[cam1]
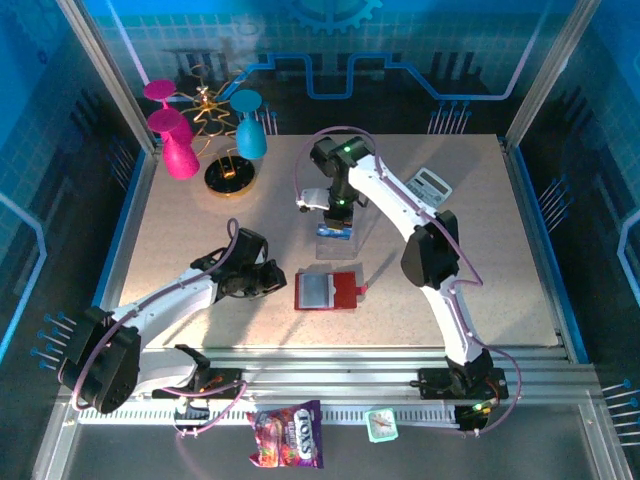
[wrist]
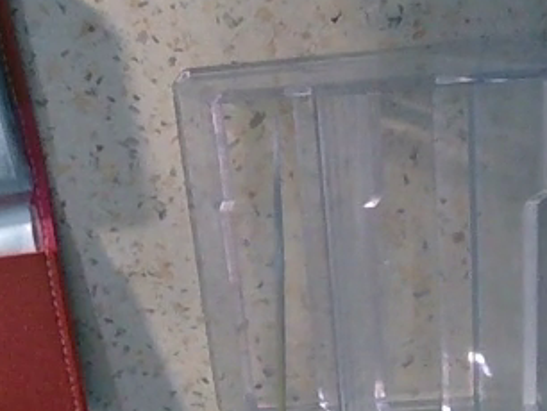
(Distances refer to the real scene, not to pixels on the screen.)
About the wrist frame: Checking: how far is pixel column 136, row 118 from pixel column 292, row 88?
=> approx. 44 mm
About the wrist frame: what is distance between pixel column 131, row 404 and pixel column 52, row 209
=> approx. 67 mm
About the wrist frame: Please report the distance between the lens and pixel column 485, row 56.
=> approx. 183 mm
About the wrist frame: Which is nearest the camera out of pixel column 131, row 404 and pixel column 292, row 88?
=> pixel column 292, row 88
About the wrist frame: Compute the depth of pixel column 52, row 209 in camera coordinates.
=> approx. 205 mm
